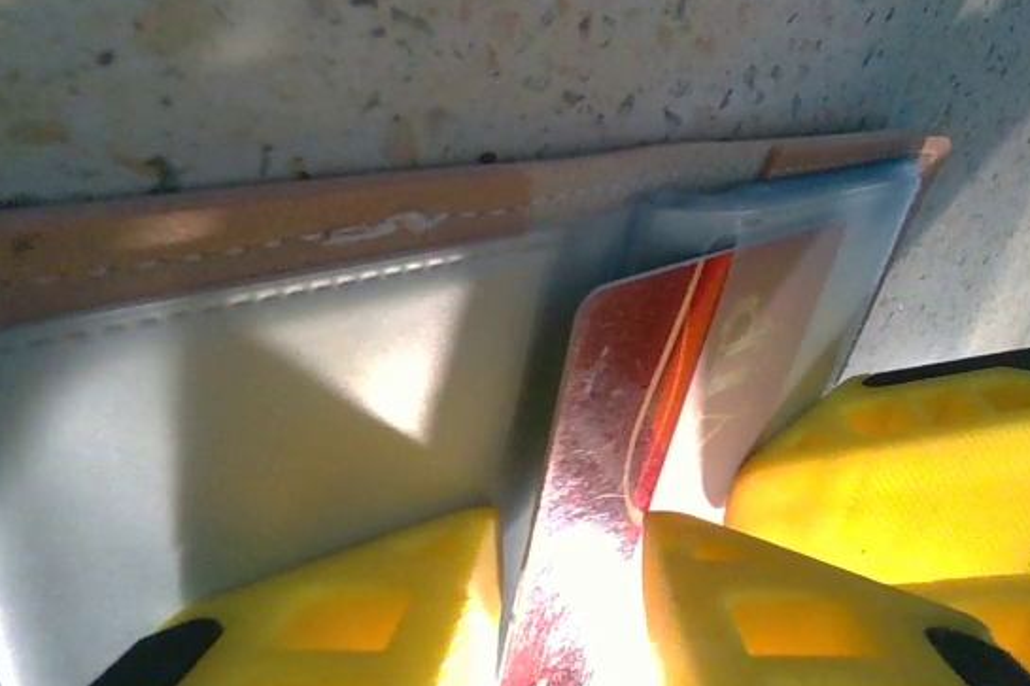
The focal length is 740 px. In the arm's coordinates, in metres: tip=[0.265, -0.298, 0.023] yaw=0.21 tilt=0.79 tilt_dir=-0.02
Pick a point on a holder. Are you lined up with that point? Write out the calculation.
Holder: at (239, 395)
Going straight down, the gripper lands at: (557, 537)
Offset right in the picture ~ -0.029 m
Offset up in the picture ~ 0.039 m
Picture right, in the arm's axes = (cos(yaw), sin(yaw)) = (cos(0.21), sin(0.21)) = (0.978, 0.208)
Picture up, in the arm's axes = (-sin(yaw), cos(yaw)) = (-0.208, 0.978)
Move = offset right * picture right + offset up * picture up = -0.029 * (0.978, 0.208) + 0.039 * (-0.208, 0.978) = (-0.036, 0.032) m
Target = tip + move = (0.265, -0.298) + (-0.036, 0.032) = (0.229, -0.266) m
Length of the move = sqrt((-0.036)**2 + 0.032**2) = 0.048 m
Lined up (within 0.02 m)? 0.048 >= 0.02, so no
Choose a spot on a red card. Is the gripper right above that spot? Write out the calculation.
Red card: at (617, 375)
Going straight down, the gripper lands at: (557, 537)
Offset right in the picture ~ 0.009 m
Offset up in the picture ~ 0.023 m
Picture right, in the arm's axes = (cos(yaw), sin(yaw)) = (cos(0.21), sin(0.21)) = (0.978, 0.208)
Picture up, in the arm's axes = (-sin(yaw), cos(yaw)) = (-0.208, 0.978)
Move = offset right * picture right + offset up * picture up = 0.009 * (0.978, 0.208) + 0.023 * (-0.208, 0.978) = (0.004, 0.024) m
Target = tip + move = (0.265, -0.298) + (0.004, 0.024) = (0.269, -0.274) m
Length of the move = sqrt(0.004**2 + 0.024**2) = 0.024 m
Lined up (within 0.02 m)? 0.024 >= 0.02, so no
